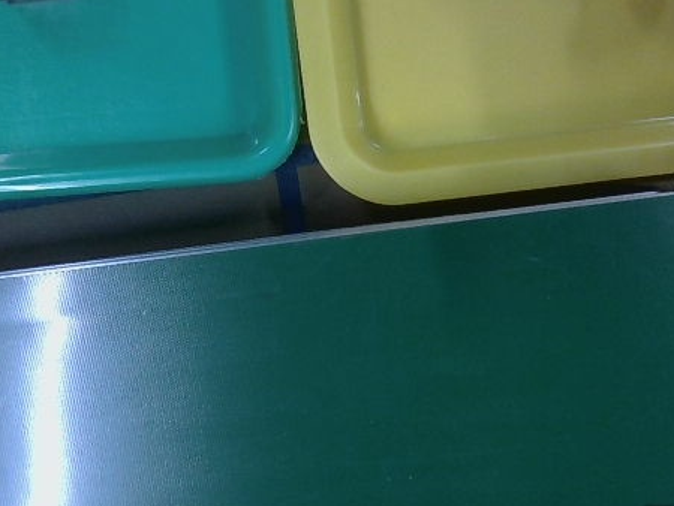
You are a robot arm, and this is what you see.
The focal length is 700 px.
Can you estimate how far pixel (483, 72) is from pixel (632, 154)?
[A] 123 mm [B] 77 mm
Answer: [B]
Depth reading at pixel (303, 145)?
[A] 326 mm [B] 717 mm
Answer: [A]
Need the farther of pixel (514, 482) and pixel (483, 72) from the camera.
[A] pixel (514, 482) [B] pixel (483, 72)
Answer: [B]
